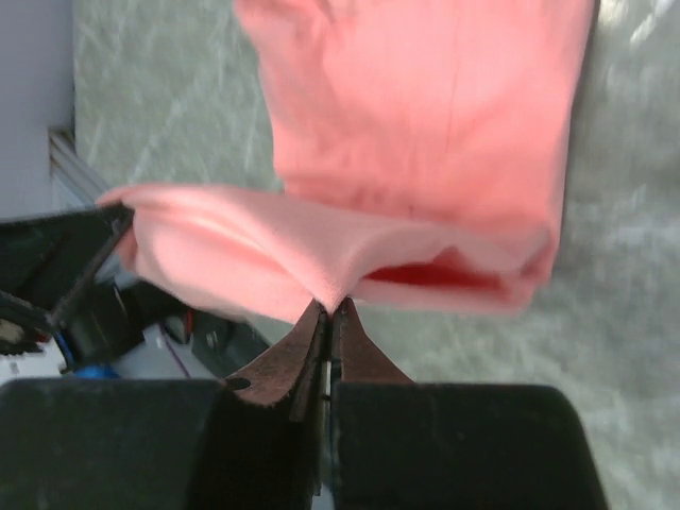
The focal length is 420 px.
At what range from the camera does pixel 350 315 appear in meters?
0.123

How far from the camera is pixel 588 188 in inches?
9.65

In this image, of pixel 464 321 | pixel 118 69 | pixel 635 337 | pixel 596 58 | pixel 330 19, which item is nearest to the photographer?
pixel 596 58

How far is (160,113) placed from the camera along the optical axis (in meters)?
0.441

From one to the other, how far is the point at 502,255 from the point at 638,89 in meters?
0.110

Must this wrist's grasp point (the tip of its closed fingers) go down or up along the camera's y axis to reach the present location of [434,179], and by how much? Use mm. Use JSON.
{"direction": "up", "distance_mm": 69}

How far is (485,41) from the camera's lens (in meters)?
0.236

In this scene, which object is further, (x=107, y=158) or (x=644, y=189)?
(x=107, y=158)

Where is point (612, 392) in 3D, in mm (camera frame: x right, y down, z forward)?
(177, 94, 278)

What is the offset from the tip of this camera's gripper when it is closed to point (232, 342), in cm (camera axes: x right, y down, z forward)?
(-13.7, 9.1, 36.1)

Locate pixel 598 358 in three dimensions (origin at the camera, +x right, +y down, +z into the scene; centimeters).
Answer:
(16.6, 7.0, 27.5)

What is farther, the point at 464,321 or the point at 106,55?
the point at 106,55

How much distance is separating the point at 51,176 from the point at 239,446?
750mm

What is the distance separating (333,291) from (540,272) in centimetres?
18.1

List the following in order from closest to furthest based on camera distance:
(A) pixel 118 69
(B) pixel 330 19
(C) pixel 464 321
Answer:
(B) pixel 330 19
(C) pixel 464 321
(A) pixel 118 69

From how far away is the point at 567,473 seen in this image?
29 mm

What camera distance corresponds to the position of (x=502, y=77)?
236mm

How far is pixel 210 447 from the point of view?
3.3 centimetres

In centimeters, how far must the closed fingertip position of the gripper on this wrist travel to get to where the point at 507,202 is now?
16.4

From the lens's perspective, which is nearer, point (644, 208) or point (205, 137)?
point (644, 208)

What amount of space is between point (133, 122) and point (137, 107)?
2.2cm

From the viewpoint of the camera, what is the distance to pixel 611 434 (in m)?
0.288

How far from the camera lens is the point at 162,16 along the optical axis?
15.36 inches

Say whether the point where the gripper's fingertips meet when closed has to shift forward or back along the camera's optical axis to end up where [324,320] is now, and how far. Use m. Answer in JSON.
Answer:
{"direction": "back", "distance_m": 0.030}

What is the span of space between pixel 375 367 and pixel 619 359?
0.254 metres

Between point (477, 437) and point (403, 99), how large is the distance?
27.4 cm

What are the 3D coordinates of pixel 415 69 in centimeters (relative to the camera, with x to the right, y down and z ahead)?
(4.3, -11.7, 26.6)
